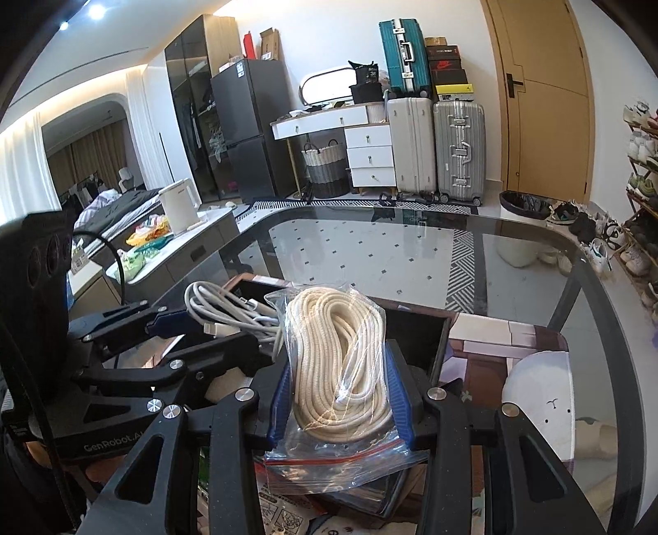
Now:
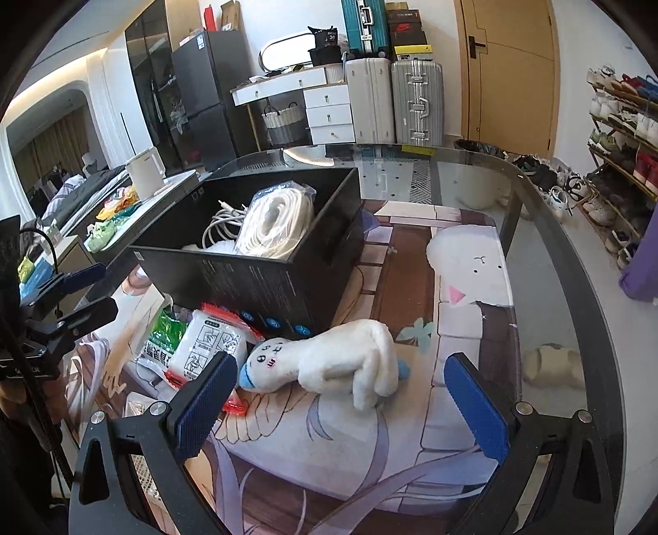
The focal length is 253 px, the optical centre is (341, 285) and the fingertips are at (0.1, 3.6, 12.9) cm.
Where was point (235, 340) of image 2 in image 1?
[297, 520]
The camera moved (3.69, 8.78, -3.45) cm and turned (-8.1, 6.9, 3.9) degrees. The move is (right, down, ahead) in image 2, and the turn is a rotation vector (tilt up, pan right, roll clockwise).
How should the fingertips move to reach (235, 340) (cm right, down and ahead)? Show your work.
In image 1: (297, 520)
Lens distortion: too large to triangulate
Depth by eye ≈ 14.5 cm
Right of the camera ≈ -6.6 cm
Down from the camera ≈ 3.4 cm
From the fingertips = (right, down, depth) − fingertips = (-6.6, 3.4, 14.5) − (0.1, 3.6, 12.9) = (-6.7, -0.2, 1.6) cm
Between the fingers? no
